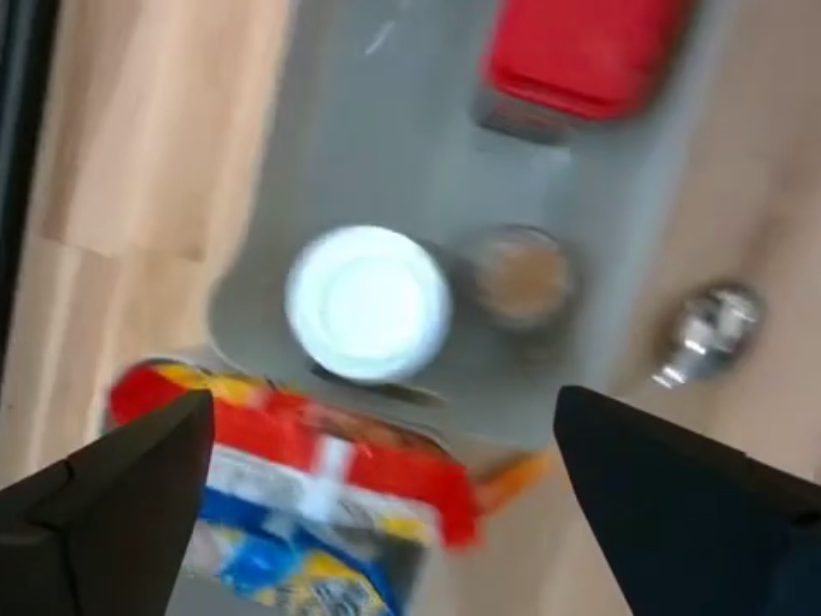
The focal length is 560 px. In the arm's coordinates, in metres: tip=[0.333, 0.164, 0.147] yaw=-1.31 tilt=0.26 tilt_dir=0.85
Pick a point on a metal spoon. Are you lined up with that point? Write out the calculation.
Metal spoon: at (719, 317)
Where the gripper would land: (396, 356)
Error right in the image ≈ 0.138 m
Error up in the image ≈ -0.002 m
Image right, in the arm's axes = (cos(yaw), sin(yaw)) = (cos(-1.31), sin(-1.31)) = (0.258, -0.966)
Image up, in the arm's axes = (-sin(yaw), cos(yaw)) = (0.966, 0.258)
Move = error right × image right + error up × image up = 0.138 × (0.258, -0.966) + (-0.002) × (0.966, 0.258) = (0.034, -0.134) m
Target = tip + move = (0.333, 0.164) + (0.034, -0.134) = (0.367, 0.030) m
Distance to move = √(0.034² + (-0.134)²) = 0.138 m
Lined up (within 0.02 m)? 0.138 ≥ 0.02, so no
